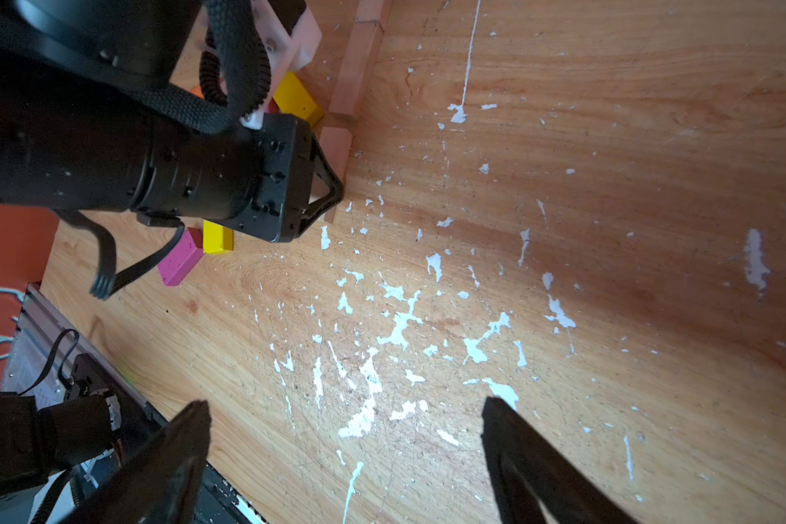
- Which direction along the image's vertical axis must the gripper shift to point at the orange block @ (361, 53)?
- Up.
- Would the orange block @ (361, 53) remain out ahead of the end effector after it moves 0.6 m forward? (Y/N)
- N.
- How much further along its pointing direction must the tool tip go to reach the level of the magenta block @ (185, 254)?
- Approximately 0.228 m.
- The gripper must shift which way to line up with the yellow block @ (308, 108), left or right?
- Left.
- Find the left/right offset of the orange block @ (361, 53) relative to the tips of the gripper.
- 0.010 m to the right.
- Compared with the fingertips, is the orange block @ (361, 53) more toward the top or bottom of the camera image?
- Top.
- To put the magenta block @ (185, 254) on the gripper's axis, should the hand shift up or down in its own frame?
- Down.
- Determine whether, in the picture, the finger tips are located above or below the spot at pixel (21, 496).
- Above.
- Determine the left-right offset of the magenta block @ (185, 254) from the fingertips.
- 0.176 m to the left.
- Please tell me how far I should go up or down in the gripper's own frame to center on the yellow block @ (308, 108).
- 0.061 m up.
